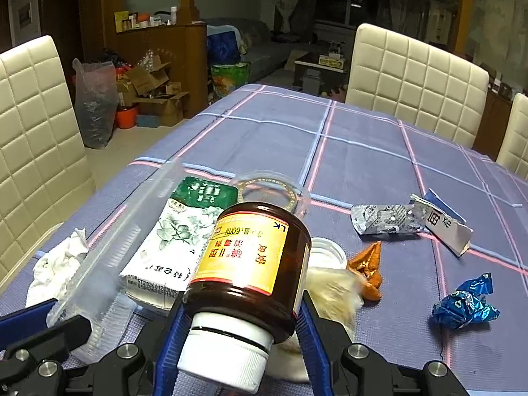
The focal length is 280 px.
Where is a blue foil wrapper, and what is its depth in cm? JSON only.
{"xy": [463, 307], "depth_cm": 15.1}
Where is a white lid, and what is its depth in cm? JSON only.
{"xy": [326, 255], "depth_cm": 21.6}
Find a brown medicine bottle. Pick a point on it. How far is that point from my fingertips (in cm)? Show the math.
Where the fingertips would meet: pixel (245, 310), depth ≈ 12.9 cm
Brown medicine bottle: pixel (244, 293), depth ≈ 8.6 cm
Ahead = object depth - fingertip depth = 8.6 - 12.9 = -4.3 cm
Right of the fingertips ≈ -0.1 cm
Down from the fingertips ≈ -1.8 cm
Straight-line distance = sqrt(ahead^2 + right^2 + down^2) = sqrt((-4.3)^2 + (-0.1)^2 + (-1.8)^2) = 4.7 cm
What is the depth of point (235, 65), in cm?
232.2
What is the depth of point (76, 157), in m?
0.55
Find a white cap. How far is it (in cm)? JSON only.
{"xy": [212, 356], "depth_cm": 7.9}
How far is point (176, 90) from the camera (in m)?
2.06
